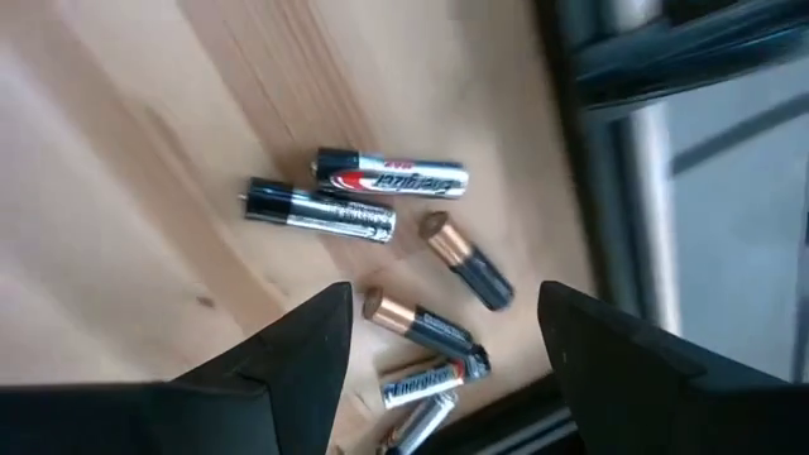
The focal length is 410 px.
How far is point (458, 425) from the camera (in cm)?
20.4
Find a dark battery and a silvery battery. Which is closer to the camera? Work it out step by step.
Dark battery: pixel (406, 320), depth ≈ 15.8 cm
Silvery battery: pixel (408, 435), depth ≈ 18.7 cm
Depths: 15.8 < 18.7
Answer: dark battery
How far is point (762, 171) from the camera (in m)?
0.19
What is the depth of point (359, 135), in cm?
13.6
